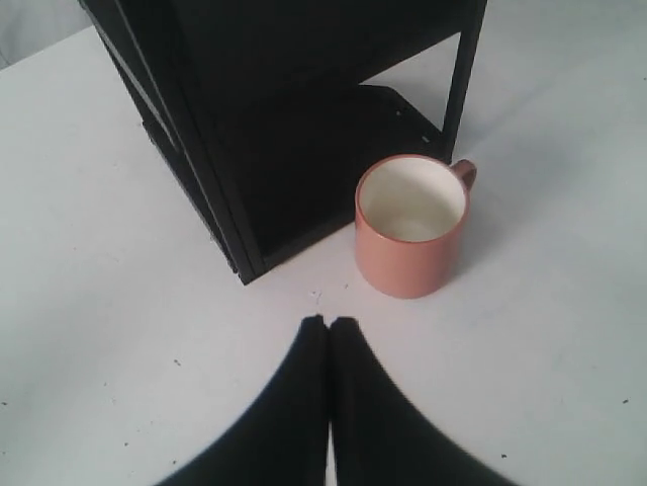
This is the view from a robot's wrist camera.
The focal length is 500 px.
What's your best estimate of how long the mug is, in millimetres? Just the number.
112
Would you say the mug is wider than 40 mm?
yes
